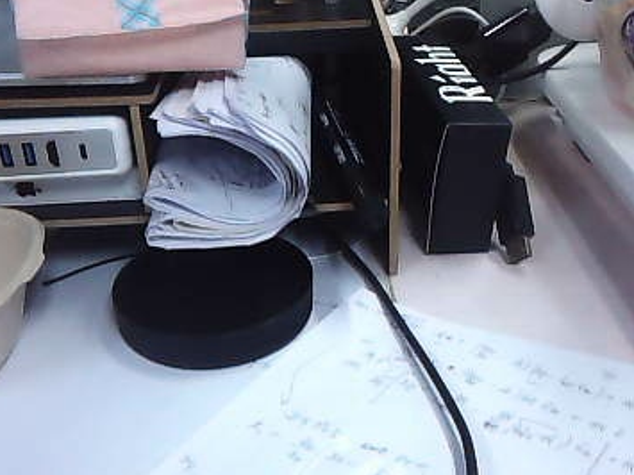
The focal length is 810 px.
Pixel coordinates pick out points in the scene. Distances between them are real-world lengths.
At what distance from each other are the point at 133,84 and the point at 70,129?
0.038 metres

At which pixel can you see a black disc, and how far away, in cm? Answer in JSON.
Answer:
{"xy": [211, 300], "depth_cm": 39.7}

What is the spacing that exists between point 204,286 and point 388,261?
0.100m

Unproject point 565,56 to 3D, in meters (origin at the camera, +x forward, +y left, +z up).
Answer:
(0.572, -0.177, 0.130)

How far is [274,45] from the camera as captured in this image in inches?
18.96

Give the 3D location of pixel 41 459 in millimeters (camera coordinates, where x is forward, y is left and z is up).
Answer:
(331, 109, -88)

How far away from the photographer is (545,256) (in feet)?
1.497

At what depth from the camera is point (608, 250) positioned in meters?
0.461

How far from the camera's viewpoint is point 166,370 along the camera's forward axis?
0.376m

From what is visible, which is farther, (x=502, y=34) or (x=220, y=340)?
(x=502, y=34)

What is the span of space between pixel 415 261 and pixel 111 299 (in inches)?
6.51

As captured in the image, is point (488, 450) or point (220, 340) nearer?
point (488, 450)

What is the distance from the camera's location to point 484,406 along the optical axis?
0.351m

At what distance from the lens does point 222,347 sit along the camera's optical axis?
1.223 feet

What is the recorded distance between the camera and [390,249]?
1.409ft

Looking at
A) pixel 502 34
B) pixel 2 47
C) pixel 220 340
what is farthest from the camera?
pixel 502 34

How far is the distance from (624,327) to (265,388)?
17.8 cm

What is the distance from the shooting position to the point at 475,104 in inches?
17.45

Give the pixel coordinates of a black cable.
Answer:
(459, 425)
